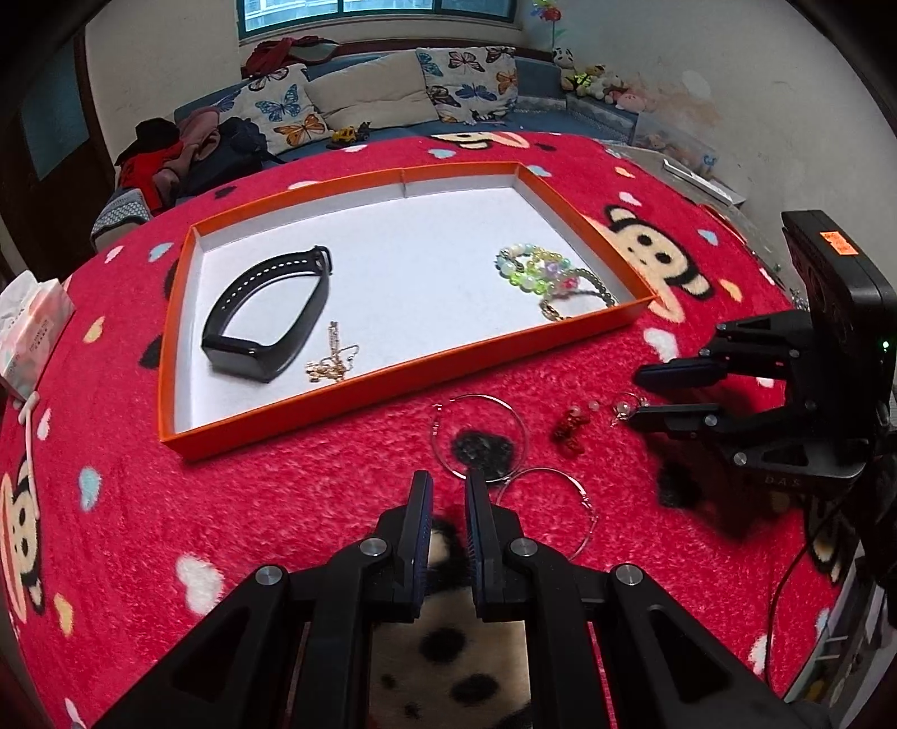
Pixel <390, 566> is 7.1 cm above the tabletop.
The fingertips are 2.4 cm off the tabletop.
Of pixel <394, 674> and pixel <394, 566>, pixel <394, 566> is higher.
